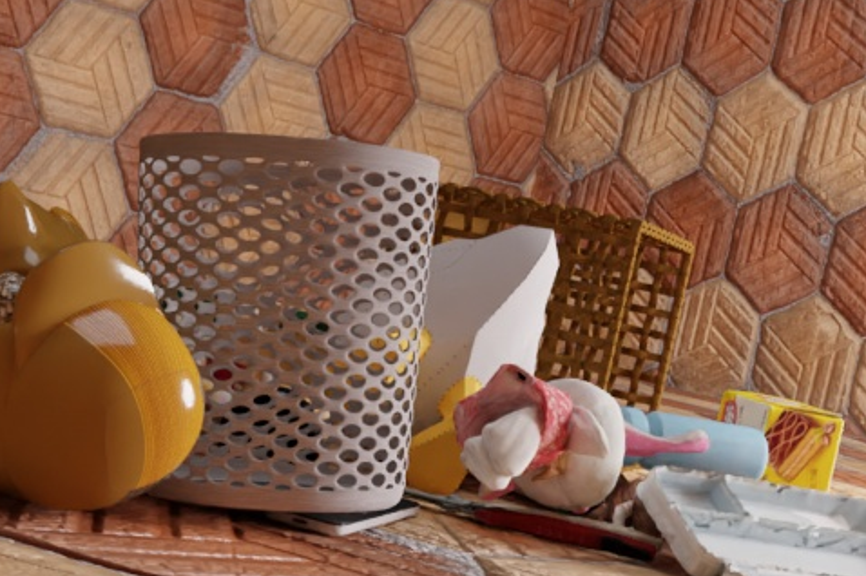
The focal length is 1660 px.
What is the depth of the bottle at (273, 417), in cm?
104.1
